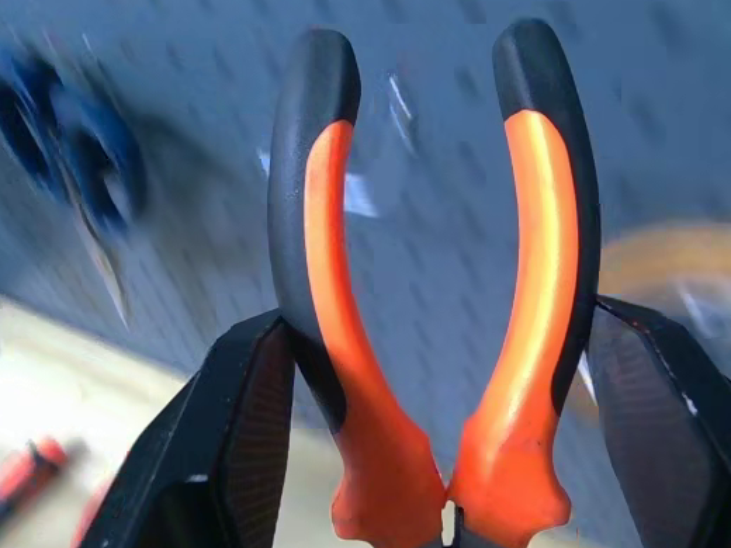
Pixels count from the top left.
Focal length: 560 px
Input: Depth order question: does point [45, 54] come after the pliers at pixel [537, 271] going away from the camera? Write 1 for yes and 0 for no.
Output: 1
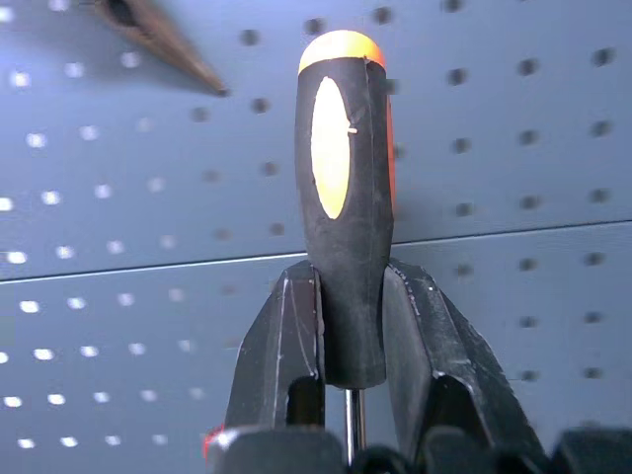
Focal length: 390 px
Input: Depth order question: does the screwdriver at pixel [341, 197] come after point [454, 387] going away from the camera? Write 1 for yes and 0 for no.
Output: 1
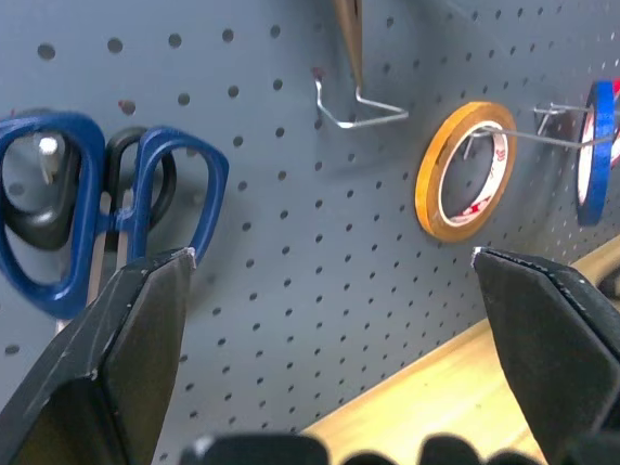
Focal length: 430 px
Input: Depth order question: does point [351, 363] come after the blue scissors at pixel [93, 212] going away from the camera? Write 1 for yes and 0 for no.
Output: 1
